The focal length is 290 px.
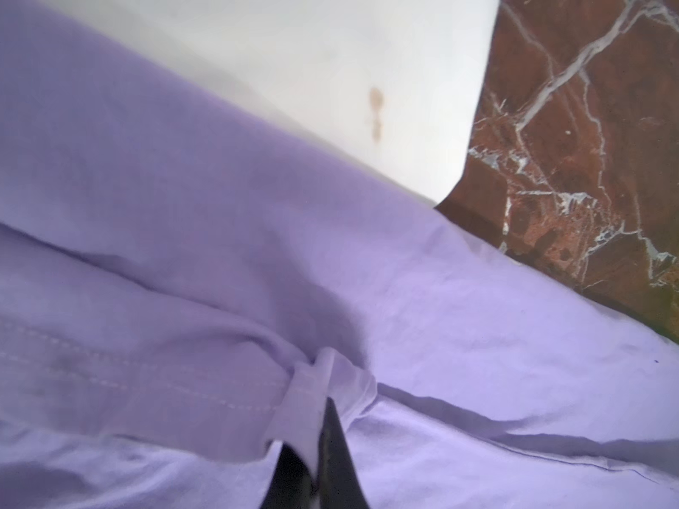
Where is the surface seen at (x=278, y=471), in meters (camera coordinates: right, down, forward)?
(-0.014, 0.046, 0.064)

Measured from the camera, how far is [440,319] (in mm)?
146

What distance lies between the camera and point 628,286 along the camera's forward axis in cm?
19.9

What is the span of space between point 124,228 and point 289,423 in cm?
7.5

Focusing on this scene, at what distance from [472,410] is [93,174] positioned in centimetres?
20.1

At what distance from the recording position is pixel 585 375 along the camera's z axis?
195 millimetres

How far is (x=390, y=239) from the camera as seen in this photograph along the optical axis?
116mm

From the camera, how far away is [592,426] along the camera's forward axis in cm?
21.1

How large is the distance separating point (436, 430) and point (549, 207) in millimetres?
126

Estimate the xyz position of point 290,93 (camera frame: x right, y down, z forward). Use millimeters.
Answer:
(-16, -47, 88)

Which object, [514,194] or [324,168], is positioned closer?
[324,168]

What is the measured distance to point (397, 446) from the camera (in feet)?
0.488

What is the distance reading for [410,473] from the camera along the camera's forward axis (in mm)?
157

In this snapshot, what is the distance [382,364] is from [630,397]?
0.201 m

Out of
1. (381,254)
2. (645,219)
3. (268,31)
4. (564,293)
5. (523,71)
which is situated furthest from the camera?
(645,219)

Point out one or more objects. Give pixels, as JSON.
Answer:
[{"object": "purple shirt", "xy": [218, 247]}]

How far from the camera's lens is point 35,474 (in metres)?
0.096
